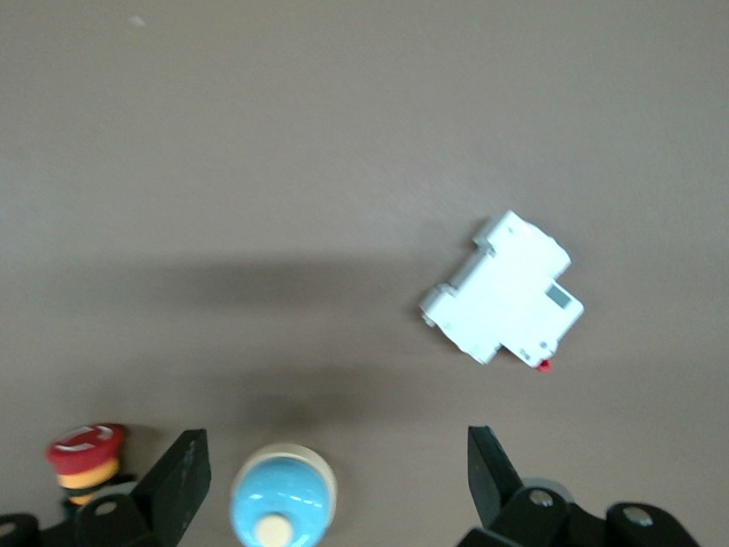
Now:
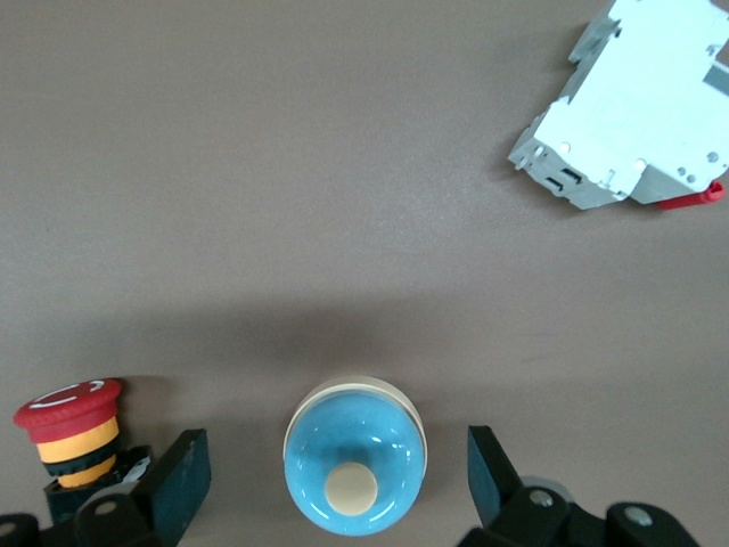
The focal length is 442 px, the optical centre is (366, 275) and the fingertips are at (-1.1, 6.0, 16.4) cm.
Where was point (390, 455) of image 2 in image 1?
[303, 508]
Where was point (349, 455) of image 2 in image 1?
[275, 507]
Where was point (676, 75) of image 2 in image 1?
[526, 288]
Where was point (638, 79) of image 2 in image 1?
[502, 286]
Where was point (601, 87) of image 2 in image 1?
[477, 288]
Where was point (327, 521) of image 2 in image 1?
out of view
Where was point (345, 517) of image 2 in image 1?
out of view
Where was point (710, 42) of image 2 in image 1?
[553, 270]
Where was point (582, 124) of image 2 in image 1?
[461, 312]
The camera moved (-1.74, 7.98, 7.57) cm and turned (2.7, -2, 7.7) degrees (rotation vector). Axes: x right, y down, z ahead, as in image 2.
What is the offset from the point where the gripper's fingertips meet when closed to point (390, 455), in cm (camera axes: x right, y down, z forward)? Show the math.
Same point in image 1: (303, 508)
Lens distortion: small
Corrected for the turn = (303, 508) rotated by (-2.7, 2, -7.7) degrees = (351, 540)
Disparity in y = 540 - 455 = 85 px
Pixels from centre = 540 - 275 = 265 px
Depth = (focal length * move down - pixels from centre * move ahead) / disparity = (442 * 7.98 - 265 * 7.57) / 85 = (3527.16 - 2006.05) / 85 = 1521.11 / 85 = 17.9 cm
Right of the camera = (x - centre x) * depth / focal length = (390 - 366) * 17.9 / 442 = 1.0 cm
Down from the camera = (y - centre y) * depth / focal length = (455 - 275) * 17.9 / 442 = 7.3 cm
Offset = (right, down, depth) - fingertips = (1.0, 7.3, 17.9) - (-1.1, 6.0, 16.4) = (2.1, 1.3, 1.5) cm
Between the fingers? maybe
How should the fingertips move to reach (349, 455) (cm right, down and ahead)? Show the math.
Same point in image 1: (275, 507)
Lens distortion: small
Corrected for the turn = (275, 507) rotated by (-2.7, 2, -7.7) degrees = (323, 542)
Disparity in y = 542 - 455 = 87 px
Pixels from centre = 542 - 275 = 267 px
Depth = (focal length * move down - pixels from centre * move ahead) / disparity = (442 * 7.98 - 267 * 7.57) / 87 = (3527.16 - 2021.19) / 87 = 1505.97 / 87 = 17.3 cm
Right of the camera = (x - centre x) * depth / focal length = (349 - 366) * 17.3 / 442 = -0.7 cm
Down from the camera = (y - centre y) * depth / focal length = (455 - 275) * 17.3 / 442 = 7.0 cm
Offset = (right, down, depth) - fingertips = (-0.7, 7.0, 17.3) - (-1.1, 6.0, 16.4) = (0.4, 1.0, 0.9) cm
Between the fingers? maybe
